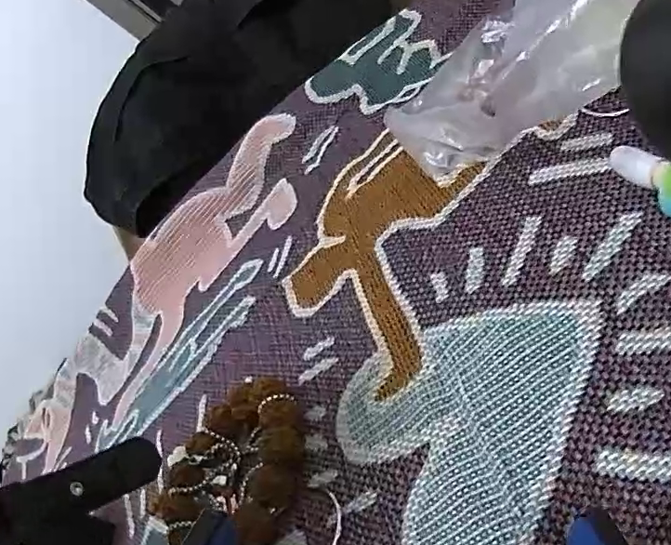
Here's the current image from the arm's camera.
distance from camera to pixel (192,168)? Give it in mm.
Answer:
654 millimetres
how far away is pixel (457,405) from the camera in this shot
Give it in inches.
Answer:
7.6 inches
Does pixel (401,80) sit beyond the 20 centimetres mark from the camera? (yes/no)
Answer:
yes
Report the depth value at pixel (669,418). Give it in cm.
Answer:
13.1 centimetres
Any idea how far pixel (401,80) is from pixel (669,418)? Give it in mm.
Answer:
323 millimetres
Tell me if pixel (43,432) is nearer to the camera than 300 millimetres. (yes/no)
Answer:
no
